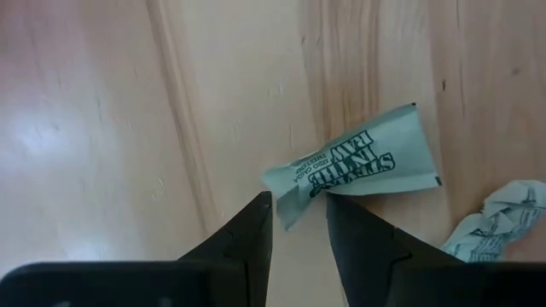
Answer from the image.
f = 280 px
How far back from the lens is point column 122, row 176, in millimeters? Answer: About 122 mm from the camera.
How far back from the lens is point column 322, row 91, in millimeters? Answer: About 103 mm from the camera.
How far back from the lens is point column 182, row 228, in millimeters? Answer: About 122 mm from the camera.
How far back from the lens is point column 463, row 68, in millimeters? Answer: About 95 mm from the camera.
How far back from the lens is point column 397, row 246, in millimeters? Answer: About 64 mm from the camera.
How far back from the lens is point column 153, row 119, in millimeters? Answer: About 115 mm from the camera.
